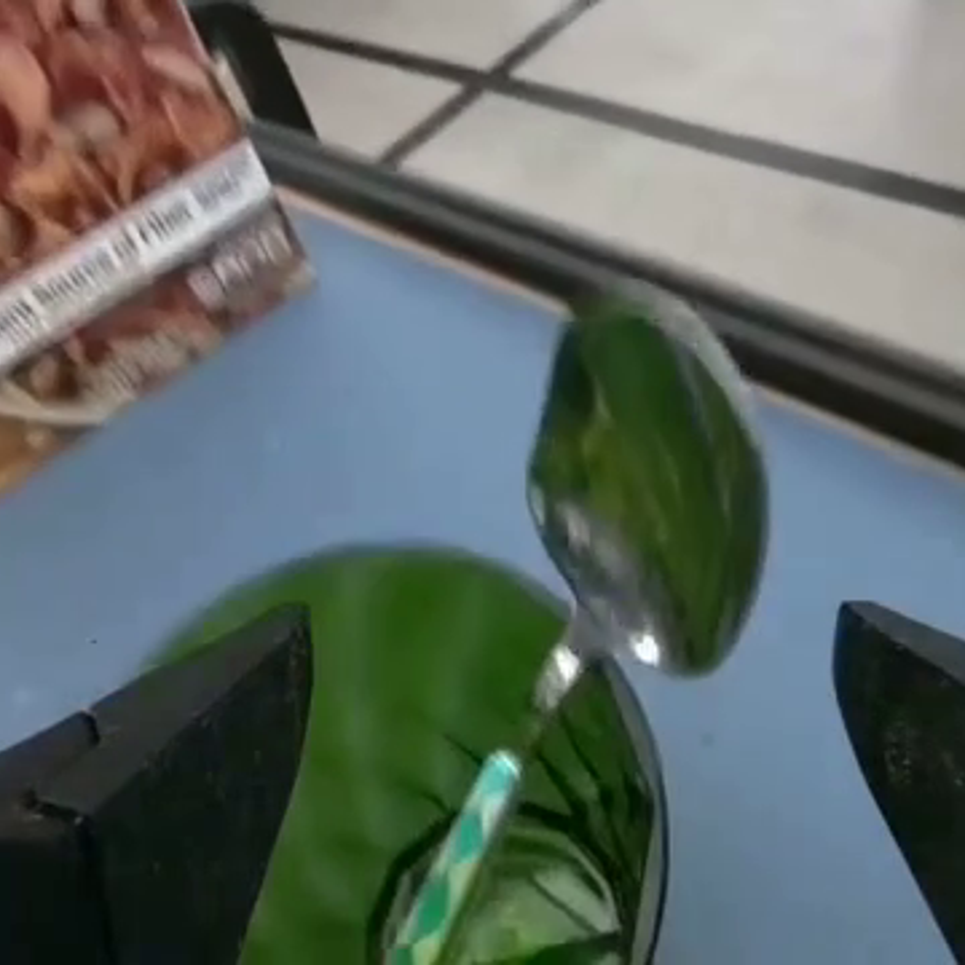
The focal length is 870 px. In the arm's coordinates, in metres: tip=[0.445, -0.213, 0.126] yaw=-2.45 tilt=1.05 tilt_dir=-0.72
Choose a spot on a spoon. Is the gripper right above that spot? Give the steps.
Spoon: pixel (644, 510)
Going straight down, the gripper lands at: (669, 882)
Error right in the image ≈ 0.012 m (measured in the arm's xy plane; from this camera angle, the point appears left of the landing spot)
Error up in the image ≈ 0.002 m
Image right, in the arm's axes = (cos(yaw), sin(yaw)) = (cos(-2.45), sin(-2.45)) = (-0.770, -0.638)
Image up, in the arm's axes = (-sin(yaw), cos(yaw)) = (0.638, -0.770)
Move = error right × image right + error up × image up = 0.012 × (-0.770, -0.638) + 0.002 × (0.638, -0.770) = (-0.008, -0.009) m
Target = tip + move = (0.445, -0.213) + (-0.008, -0.009) = (0.437, -0.222) m
Length of the move = √((-0.008)² + (-0.009)²) = 0.012 m
Lined up (within 0.02 m)? 0.012 < 0.02, so yes
